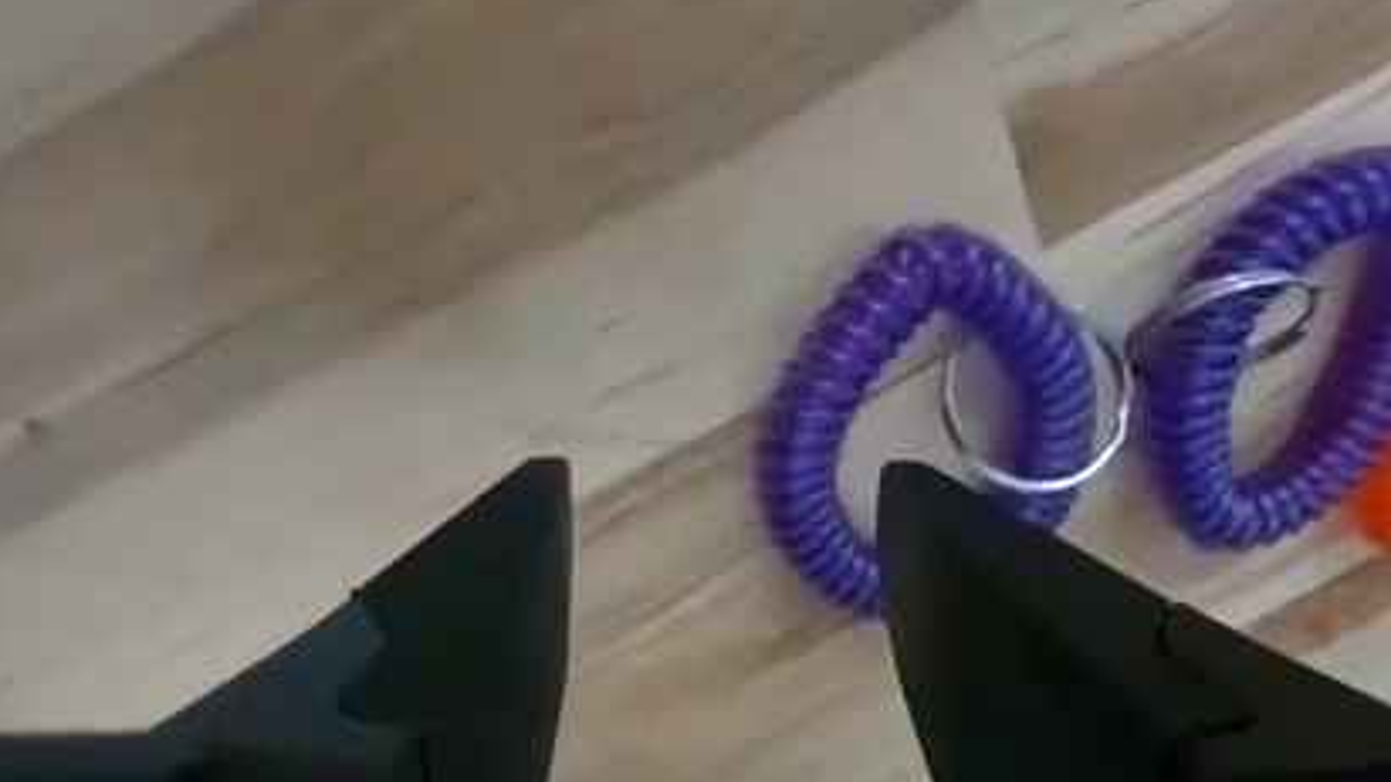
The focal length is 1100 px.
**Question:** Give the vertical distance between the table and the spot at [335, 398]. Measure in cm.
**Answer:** 0.0

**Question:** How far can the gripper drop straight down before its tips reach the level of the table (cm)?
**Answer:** 3.2

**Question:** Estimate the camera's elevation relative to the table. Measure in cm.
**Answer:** 11.5

